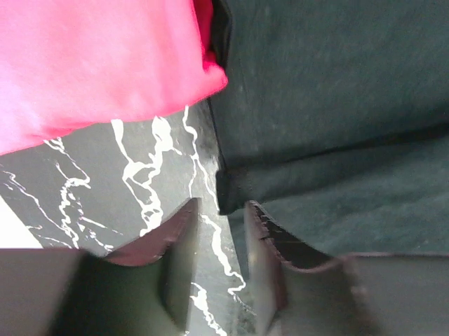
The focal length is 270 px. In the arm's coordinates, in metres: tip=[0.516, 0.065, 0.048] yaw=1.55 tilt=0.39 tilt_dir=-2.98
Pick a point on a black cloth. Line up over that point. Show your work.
Black cloth: pixel (331, 112)
Going straight down, the gripper lands at: (226, 178)
Offset right in the picture: about 0.057 m
Offset up in the picture: about 0.047 m
Picture right, in the arm's axes = (cos(yaw), sin(yaw)) = (cos(1.55), sin(1.55)) = (0.021, 1.000)
Picture up, in the arm's axes = (-sin(yaw), cos(yaw)) = (-1.000, 0.021)
Move = offset right * picture right + offset up * picture up = 0.057 * (0.021, 1.000) + 0.047 * (-1.000, 0.021) = (-0.046, 0.058) m
New position = tip + move = (0.516, 0.065) + (-0.046, 0.058) = (0.470, 0.123) m
Length of the move = sqrt((-0.046)^2 + 0.058^2) = 0.074 m
Lined up to begin with (within 0.02 m)? 0.074 >= 0.02, so no
